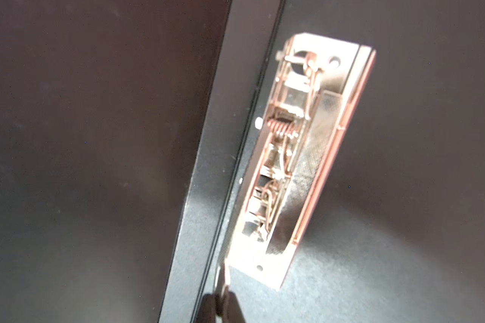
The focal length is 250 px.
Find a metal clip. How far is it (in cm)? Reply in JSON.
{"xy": [324, 67], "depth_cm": 9.1}
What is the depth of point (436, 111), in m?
0.084
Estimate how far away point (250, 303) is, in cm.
12.1
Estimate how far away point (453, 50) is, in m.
0.079
